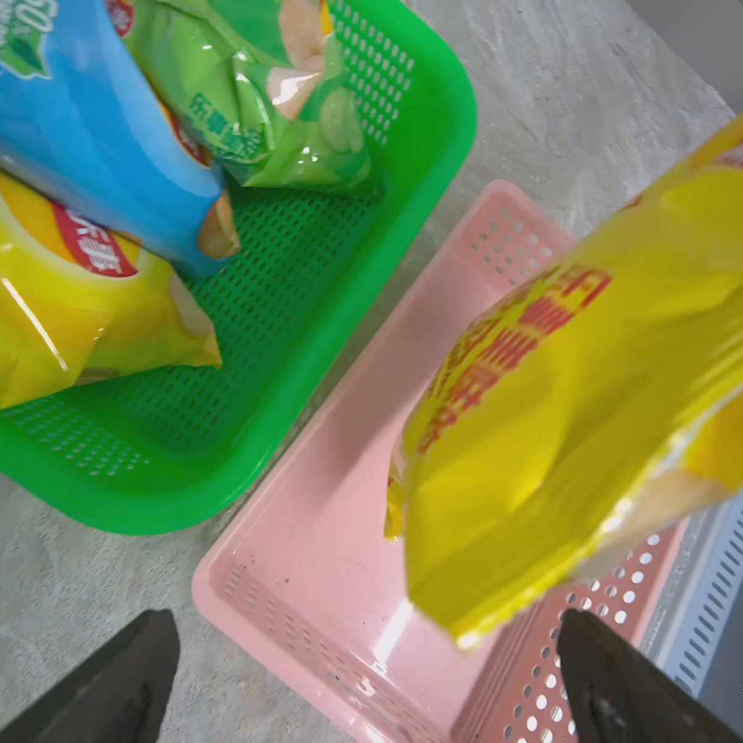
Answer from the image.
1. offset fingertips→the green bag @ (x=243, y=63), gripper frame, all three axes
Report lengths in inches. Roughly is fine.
left 2, up 5, forward 7
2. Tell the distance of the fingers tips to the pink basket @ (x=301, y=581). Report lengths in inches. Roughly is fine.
9
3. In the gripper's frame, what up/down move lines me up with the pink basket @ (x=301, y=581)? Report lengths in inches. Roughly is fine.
down 6
